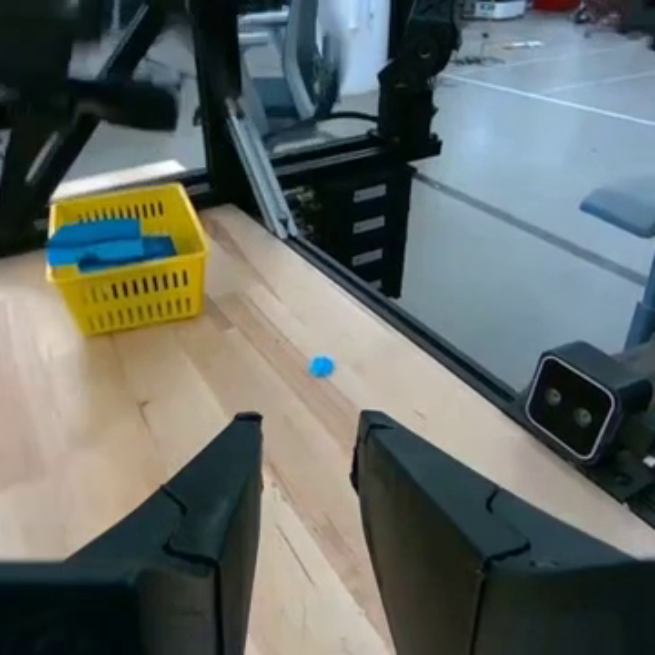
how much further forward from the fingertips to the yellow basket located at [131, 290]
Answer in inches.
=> 11.9
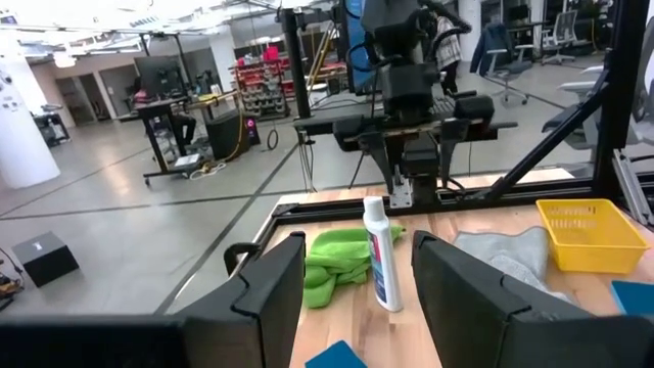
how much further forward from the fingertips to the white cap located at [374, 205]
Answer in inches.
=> 12.8
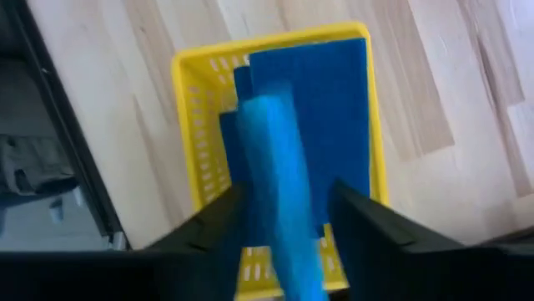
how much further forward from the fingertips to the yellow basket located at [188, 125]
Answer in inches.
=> 2.4
